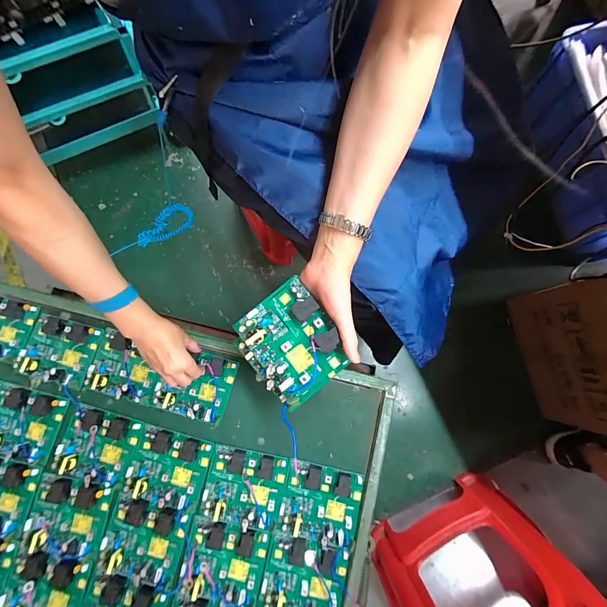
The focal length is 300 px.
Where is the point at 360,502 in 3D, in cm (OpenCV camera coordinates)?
(9.6, 33.6, 50.6)

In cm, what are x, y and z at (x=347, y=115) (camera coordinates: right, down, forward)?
(4.6, -19.4, 30.9)

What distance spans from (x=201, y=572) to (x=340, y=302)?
0.504 metres

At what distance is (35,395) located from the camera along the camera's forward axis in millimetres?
543

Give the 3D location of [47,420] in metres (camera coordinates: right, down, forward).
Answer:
(-0.461, 0.211, 0.540)

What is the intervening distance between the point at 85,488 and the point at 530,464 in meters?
1.052

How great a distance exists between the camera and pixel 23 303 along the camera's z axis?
57.0 cm

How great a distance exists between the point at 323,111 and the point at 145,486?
0.622 m

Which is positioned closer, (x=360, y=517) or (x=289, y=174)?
(x=289, y=174)

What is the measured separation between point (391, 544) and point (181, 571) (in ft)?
1.667

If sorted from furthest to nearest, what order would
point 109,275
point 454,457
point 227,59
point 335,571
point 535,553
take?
point 454,457 > point 535,553 > point 335,571 > point 109,275 > point 227,59

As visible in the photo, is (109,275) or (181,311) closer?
(109,275)

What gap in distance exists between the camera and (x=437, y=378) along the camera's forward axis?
1.055m

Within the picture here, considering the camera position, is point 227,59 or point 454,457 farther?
point 454,457

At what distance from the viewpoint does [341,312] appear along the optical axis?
360 millimetres

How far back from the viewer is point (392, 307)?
40.4 cm

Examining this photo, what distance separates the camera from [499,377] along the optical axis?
92.2cm

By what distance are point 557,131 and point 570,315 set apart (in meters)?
0.575

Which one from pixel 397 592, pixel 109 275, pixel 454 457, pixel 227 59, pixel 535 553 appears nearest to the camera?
pixel 227 59

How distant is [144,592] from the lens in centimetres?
48.4

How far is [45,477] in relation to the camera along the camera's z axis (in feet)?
1.706

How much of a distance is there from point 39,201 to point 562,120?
4.005ft

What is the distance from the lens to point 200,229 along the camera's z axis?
0.966 metres
